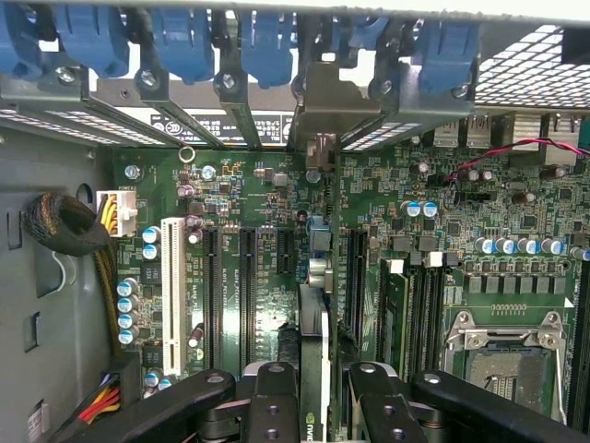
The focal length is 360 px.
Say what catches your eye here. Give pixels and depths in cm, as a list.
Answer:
- motherboard (442, 231): 21.1 cm
- blue slot clips (185, 41): 7.8 cm
- gpu (313, 341): 13.2 cm

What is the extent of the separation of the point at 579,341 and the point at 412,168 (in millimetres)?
151

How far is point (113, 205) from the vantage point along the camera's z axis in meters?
0.18

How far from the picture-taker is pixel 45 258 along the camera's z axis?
15.3cm

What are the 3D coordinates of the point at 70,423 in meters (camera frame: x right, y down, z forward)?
(-0.100, 0.088, 0.160)

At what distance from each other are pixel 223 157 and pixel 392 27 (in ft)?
0.43

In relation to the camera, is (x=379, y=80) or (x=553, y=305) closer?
(x=379, y=80)

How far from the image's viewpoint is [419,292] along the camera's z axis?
0.21 m

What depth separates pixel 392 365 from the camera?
208 millimetres

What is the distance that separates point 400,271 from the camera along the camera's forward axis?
0.629 ft

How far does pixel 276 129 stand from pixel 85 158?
99 millimetres

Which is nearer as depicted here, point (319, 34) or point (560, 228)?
point (319, 34)

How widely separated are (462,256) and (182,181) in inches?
6.55

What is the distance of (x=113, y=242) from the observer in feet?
0.66

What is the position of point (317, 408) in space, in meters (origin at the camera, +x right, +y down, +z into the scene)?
(0.009, 0.067, 0.132)

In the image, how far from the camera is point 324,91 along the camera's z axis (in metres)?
0.10

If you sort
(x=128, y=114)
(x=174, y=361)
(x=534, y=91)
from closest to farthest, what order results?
(x=128, y=114)
(x=534, y=91)
(x=174, y=361)

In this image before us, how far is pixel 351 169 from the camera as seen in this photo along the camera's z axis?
20.5 centimetres
